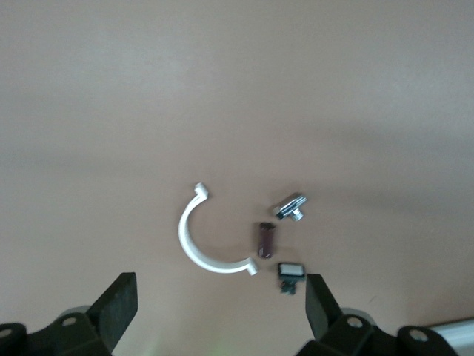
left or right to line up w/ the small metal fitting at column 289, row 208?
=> right
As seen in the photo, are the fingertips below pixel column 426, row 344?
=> no
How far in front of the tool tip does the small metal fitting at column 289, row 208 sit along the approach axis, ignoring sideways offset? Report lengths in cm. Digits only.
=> 33.7
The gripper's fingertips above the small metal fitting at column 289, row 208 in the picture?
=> no
